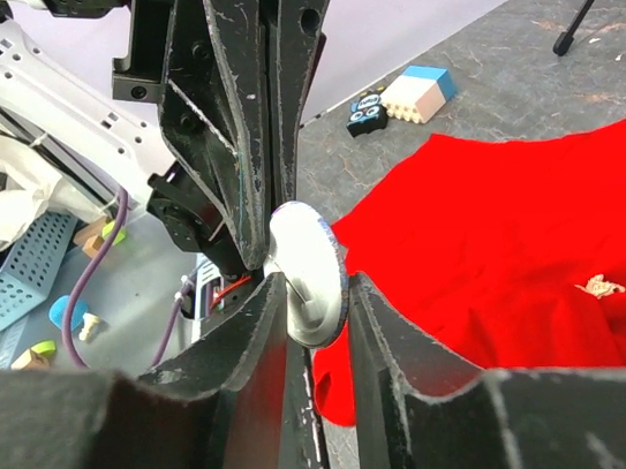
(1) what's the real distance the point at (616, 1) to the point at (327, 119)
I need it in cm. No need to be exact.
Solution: Approx. 36 cm.
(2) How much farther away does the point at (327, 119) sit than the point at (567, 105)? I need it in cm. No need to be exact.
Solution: Approx. 23 cm.
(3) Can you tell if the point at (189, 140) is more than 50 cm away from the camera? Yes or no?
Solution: No.
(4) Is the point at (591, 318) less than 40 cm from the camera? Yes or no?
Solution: Yes.
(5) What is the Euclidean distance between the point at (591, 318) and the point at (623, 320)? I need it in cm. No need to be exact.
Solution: Approx. 2 cm.
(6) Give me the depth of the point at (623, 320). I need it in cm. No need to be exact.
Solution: Approx. 28 cm.
